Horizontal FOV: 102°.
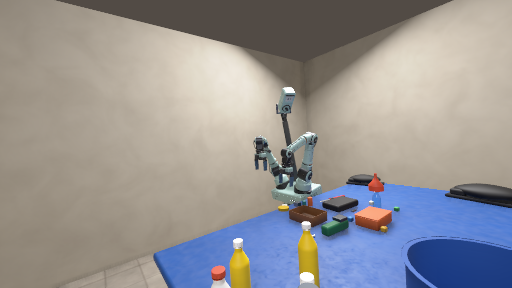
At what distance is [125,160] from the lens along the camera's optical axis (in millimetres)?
2317

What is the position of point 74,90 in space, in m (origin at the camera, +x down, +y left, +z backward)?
(-0.526, 1.785, -2.068)

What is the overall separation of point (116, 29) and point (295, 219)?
264.8 cm

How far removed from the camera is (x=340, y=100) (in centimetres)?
360.0

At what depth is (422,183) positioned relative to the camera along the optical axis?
2770mm

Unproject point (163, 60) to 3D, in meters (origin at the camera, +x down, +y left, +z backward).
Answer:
(-1.022, 1.133, -2.576)

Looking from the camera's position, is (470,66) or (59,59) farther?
(470,66)

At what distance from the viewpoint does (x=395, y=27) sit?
288.8 cm

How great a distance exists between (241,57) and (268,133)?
4.216 feet

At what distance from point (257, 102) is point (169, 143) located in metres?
1.54

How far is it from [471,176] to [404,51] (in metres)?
1.73

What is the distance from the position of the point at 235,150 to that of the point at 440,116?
2.68 metres

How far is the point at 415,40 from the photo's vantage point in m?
2.72

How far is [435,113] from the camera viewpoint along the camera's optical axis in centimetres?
261.5

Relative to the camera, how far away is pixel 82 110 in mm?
2103

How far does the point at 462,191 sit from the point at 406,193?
0.32 m

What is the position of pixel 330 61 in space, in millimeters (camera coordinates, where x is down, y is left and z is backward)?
(-1450, -1309, -3697)

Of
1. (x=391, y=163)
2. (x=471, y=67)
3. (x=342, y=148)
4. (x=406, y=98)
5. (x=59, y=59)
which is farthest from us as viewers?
(x=342, y=148)

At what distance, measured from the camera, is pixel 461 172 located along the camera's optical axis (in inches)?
97.08

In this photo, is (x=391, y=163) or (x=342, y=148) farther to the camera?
(x=342, y=148)

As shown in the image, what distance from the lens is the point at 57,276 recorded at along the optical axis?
1.97m

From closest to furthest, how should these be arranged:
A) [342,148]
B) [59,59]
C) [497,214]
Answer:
[497,214] < [59,59] < [342,148]

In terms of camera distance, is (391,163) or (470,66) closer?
(470,66)
